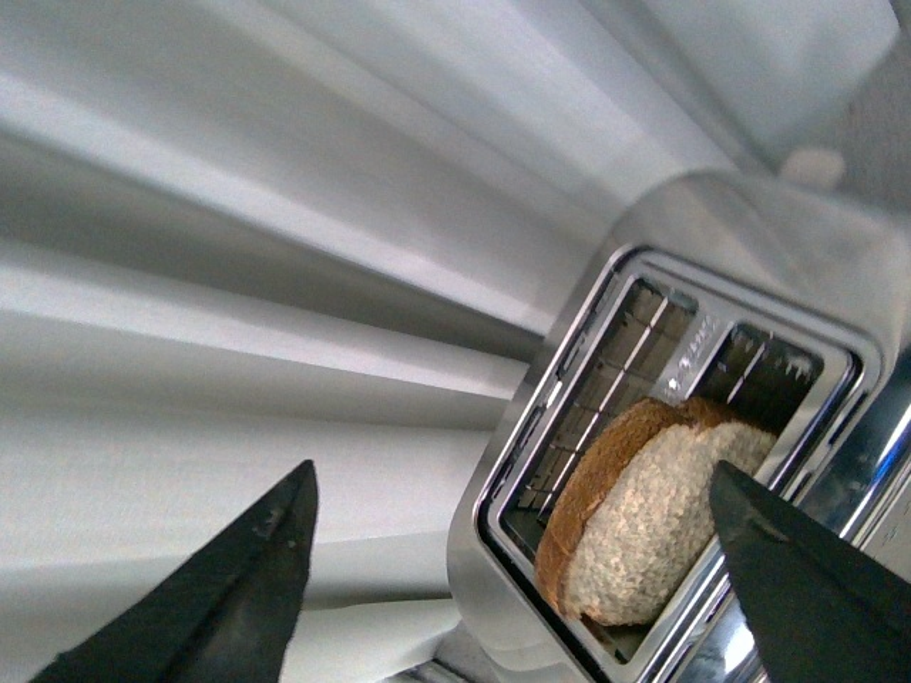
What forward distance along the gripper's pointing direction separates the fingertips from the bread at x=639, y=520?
7.2 cm
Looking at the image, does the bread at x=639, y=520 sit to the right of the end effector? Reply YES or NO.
YES
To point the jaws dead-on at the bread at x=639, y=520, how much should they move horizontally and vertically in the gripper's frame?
5.9 cm to the right, 8.8 cm down
